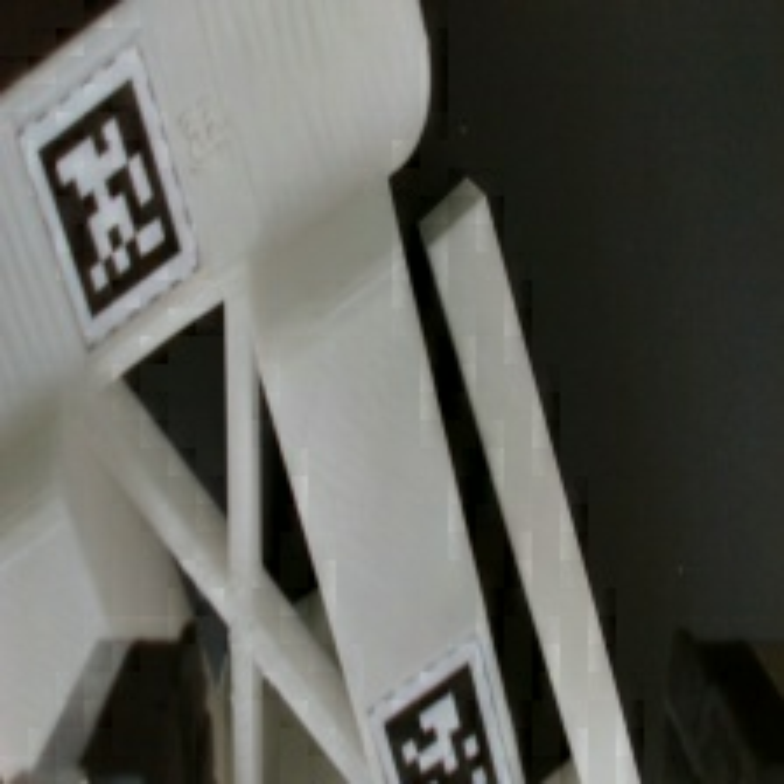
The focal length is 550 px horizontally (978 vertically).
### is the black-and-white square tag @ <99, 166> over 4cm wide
no

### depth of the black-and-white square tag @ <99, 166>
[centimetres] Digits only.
10.4

